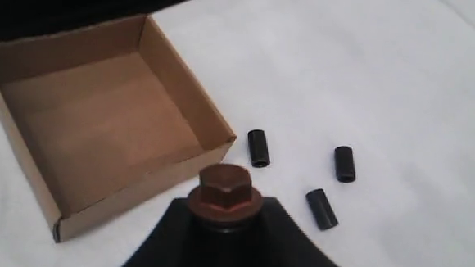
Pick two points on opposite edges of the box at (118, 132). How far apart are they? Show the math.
Physical span: about 17.1 cm
Endpoints: (71, 33), (149, 197)
Apparent span = sqrt((149 - 71)^2 + (197 - 33)^2) = 182 px
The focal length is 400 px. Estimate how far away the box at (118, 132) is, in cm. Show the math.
Distance from the camera = focal length * physical span / apparent span = 400 * 17.1 / 182 = 37.6 cm
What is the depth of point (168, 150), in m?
0.39
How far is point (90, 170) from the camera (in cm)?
35.3
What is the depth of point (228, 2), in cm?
55.7
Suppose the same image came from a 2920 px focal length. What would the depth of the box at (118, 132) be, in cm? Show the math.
Distance from the camera = focal length * physical span / apparent span = 2920 * 17.1 / 182 = 274.4 cm
